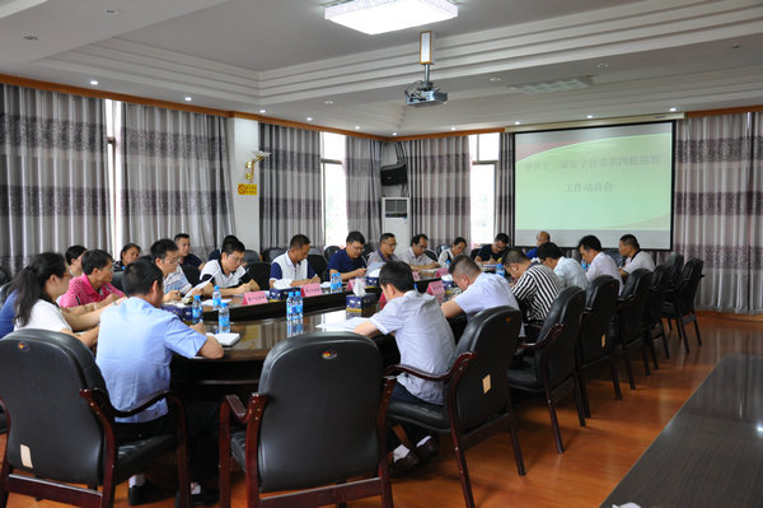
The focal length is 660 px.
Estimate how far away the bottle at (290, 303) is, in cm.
453.2
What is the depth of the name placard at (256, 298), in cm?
558.4
